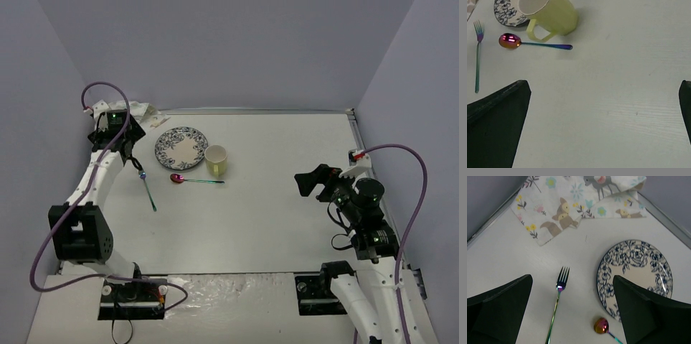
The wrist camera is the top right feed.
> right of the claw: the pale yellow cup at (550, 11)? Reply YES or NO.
NO
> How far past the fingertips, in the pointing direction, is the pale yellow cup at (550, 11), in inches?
10.6 inches
